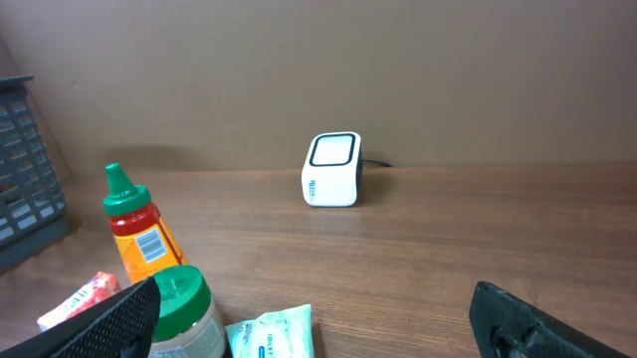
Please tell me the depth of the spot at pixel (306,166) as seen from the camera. 530mm
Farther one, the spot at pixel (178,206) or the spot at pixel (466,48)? the spot at pixel (178,206)
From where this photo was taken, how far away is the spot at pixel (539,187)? 477mm
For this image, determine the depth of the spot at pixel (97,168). 912mm
